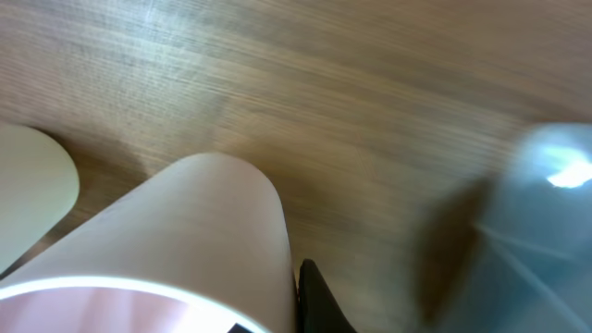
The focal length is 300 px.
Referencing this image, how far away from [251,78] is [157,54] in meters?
0.05

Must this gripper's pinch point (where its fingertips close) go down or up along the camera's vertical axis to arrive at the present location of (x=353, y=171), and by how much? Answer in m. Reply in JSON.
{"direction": "up", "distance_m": 0.031}

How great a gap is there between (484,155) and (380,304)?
11.4cm

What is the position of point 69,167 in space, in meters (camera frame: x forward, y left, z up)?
(0.161, 0.123, 0.000)

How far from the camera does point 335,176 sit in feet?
0.57

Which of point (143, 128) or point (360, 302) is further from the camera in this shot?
point (360, 302)

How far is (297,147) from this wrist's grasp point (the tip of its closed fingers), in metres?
0.09

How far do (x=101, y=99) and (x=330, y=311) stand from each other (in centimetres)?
15.9

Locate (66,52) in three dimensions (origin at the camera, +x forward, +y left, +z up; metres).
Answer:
(0.149, 0.116, 0.058)

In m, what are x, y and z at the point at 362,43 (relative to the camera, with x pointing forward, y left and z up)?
(0.154, -0.034, 0.063)

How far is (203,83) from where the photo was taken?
156mm

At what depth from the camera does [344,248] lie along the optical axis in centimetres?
18.5

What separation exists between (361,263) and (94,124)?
0.17 metres

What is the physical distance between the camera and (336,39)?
0.15 m

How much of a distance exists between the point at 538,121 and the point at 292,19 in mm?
148

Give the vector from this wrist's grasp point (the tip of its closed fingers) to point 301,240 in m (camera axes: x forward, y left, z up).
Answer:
(0.087, -0.004, -0.011)

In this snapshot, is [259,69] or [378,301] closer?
[259,69]

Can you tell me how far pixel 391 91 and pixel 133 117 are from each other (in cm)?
13.9

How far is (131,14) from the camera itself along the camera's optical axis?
0.480 ft

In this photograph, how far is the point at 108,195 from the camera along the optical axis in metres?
0.17

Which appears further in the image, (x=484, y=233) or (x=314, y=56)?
(x=484, y=233)

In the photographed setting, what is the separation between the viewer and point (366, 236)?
184 mm

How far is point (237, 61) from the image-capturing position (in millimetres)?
154

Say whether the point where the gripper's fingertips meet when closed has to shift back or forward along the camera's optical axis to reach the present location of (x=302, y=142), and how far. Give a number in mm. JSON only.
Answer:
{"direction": "forward", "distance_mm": 72}

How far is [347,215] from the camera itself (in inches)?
7.08
